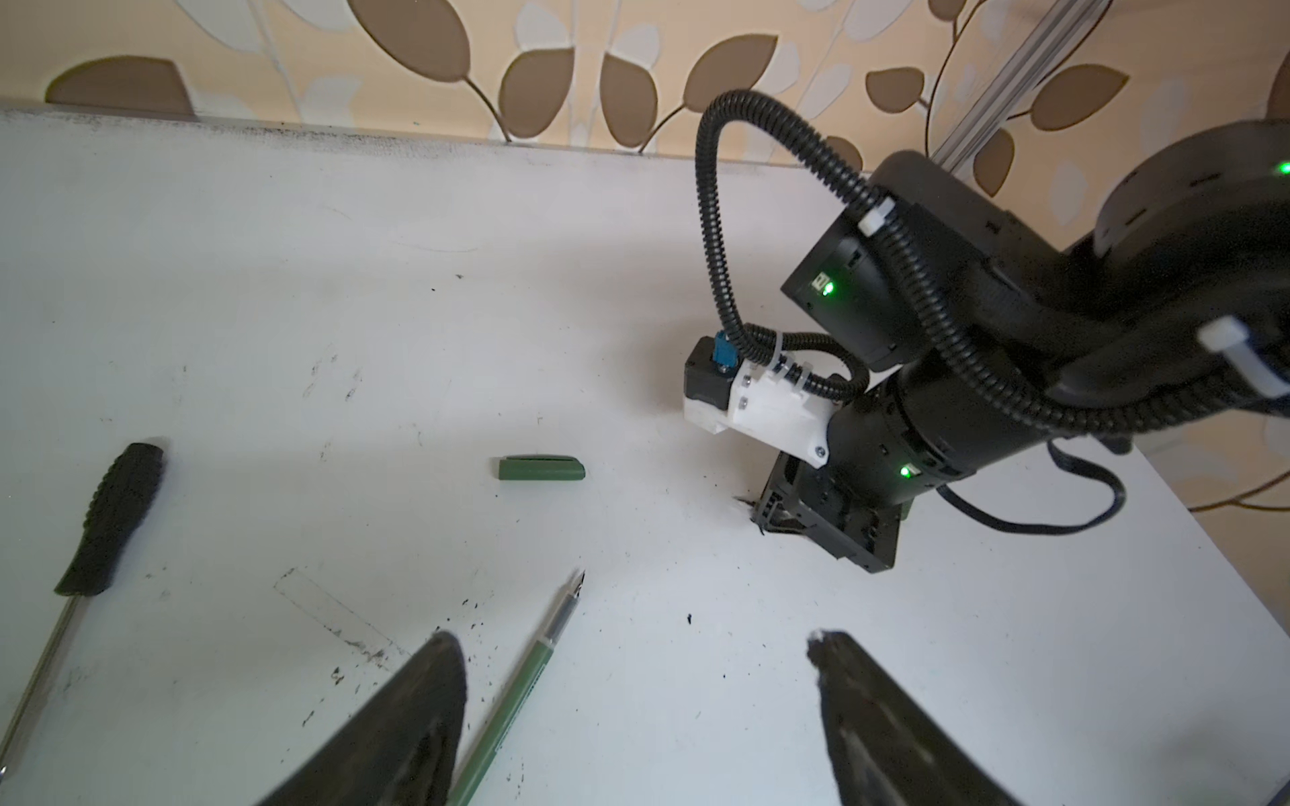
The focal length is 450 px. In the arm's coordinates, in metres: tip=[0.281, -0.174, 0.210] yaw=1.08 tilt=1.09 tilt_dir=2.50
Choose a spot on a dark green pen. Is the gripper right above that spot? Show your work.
Dark green pen: at (531, 670)
Where the gripper would land: (540, 708)
Offset right in the image ≈ -0.008 m
Offset up in the image ≈ 0.016 m
Image right, in the arm's axes = (cos(yaw), sin(yaw)) = (cos(1.08), sin(1.08)) = (0.471, 0.882)
Image up, in the arm's axes = (-sin(yaw), cos(yaw)) = (-0.882, 0.471)
Move = offset right × image right + offset up × image up = -0.008 × (0.471, 0.882) + 0.016 × (-0.882, 0.471) = (-0.018, 0.000) m
Goal = tip + move = (0.281, -0.174) + (-0.018, 0.000) = (0.263, -0.174) m
Distance to move = √((-0.018)² + 0.000²) = 0.018 m
Lined up (within 0.02 m)? 0.018 < 0.02, so yes
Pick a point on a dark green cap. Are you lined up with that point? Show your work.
Dark green cap: at (541, 469)
Where the gripper would land: (540, 708)
Offset right in the image ≈ -0.016 m
Offset up in the image ≈ 0.128 m
Image right, in the arm's axes = (cos(yaw), sin(yaw)) = (cos(1.08), sin(1.08)) = (0.471, 0.882)
Image up, in the arm's axes = (-sin(yaw), cos(yaw)) = (-0.882, 0.471)
Move = offset right × image right + offset up × image up = -0.016 × (0.471, 0.882) + 0.128 × (-0.882, 0.471) = (-0.120, 0.046) m
Goal = tip + move = (0.281, -0.174) + (-0.120, 0.046) = (0.161, -0.128) m
Distance to move = √((-0.120)² + 0.046²) = 0.129 m
Lined up (within 0.02 m)? 0.129 ≥ 0.02, so no
